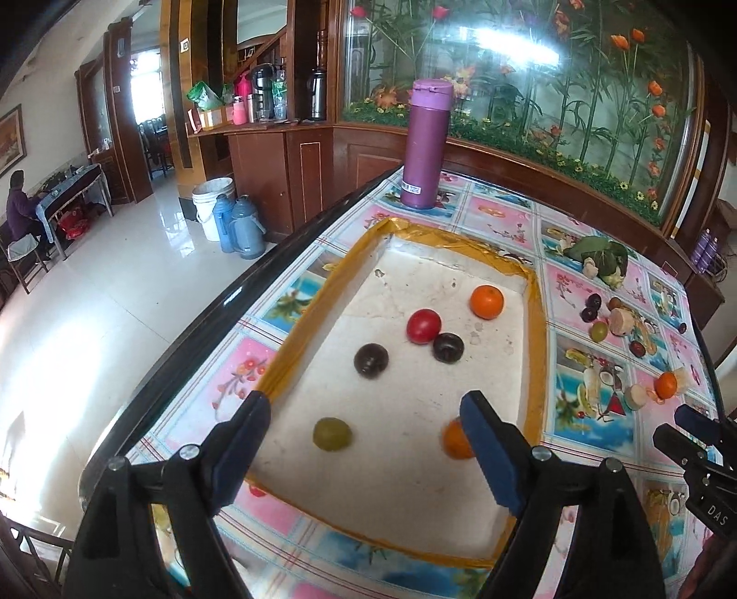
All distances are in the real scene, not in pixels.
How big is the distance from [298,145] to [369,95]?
432 millimetres

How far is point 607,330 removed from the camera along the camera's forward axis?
24.7cm

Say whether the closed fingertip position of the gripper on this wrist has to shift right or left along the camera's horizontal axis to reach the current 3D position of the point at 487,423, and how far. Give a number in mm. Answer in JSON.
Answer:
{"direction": "right", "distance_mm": 41}

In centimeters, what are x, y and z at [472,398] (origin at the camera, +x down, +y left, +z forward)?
(3.1, -4.2, 10.0)

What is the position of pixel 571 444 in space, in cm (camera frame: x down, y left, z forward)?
(11.1, -18.2, 18.0)

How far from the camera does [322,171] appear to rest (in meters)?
1.326

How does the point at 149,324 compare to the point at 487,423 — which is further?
the point at 149,324

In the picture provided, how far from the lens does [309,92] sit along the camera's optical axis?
112.6 cm

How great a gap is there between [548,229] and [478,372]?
1.235 ft

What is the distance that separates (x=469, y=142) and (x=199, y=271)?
1609 millimetres

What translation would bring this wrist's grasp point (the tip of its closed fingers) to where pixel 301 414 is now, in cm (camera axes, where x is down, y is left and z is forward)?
(3.7, 4.6, 6.8)

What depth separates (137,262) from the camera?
155.9 centimetres

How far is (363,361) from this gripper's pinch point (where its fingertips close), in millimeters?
83

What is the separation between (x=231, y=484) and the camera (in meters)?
0.065

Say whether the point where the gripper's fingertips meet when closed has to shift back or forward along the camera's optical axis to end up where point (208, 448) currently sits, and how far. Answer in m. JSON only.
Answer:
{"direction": "back", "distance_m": 0.062}

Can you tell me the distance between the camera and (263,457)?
0.567ft

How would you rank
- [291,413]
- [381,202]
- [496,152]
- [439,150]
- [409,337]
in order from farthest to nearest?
[496,152] → [381,202] → [439,150] → [409,337] → [291,413]

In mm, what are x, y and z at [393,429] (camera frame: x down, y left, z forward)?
(81, -21, 195)

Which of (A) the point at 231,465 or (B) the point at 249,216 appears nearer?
(A) the point at 231,465

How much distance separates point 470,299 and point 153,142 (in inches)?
178.76

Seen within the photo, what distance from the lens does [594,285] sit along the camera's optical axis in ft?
1.108

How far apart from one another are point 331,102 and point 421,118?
109.3 cm

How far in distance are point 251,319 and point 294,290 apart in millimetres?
56

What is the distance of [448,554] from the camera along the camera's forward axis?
0.428 feet

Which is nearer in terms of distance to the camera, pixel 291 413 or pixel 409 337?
pixel 291 413

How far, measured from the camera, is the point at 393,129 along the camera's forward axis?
1.076 metres

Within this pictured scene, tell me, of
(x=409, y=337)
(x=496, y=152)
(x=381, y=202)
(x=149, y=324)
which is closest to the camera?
(x=409, y=337)
